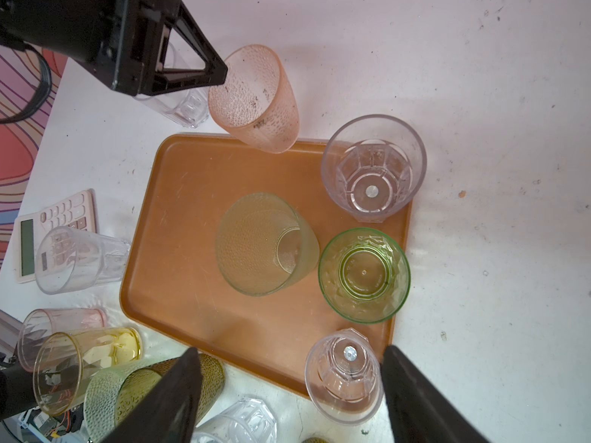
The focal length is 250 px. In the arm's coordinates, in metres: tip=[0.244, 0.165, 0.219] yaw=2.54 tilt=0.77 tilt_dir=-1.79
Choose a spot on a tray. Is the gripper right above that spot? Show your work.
Tray: pixel (262, 333)
Spot straight below the gripper: (335, 316)
Error right in the picture ~ -0.103 m
Error up in the picture ~ -0.032 m
Picture right, in the arm's axes = (cos(yaw), sin(yaw)) = (cos(2.54), sin(2.54)) = (-0.824, 0.566)
Picture up, in the arm's axes = (-sin(yaw), cos(yaw)) = (-0.566, -0.824)
Move = error right * picture right + error up * picture up = -0.103 * (-0.824, 0.566) + (-0.032) * (-0.566, -0.824) = (0.103, -0.032) m
Goal = tip + move = (0.244, 0.165) + (0.103, -0.032) = (0.347, 0.133) m
Length of the move = sqrt(0.103**2 + (-0.032)**2) = 0.108 m
Lined up (within 0.02 m)? 0.108 >= 0.02, so no
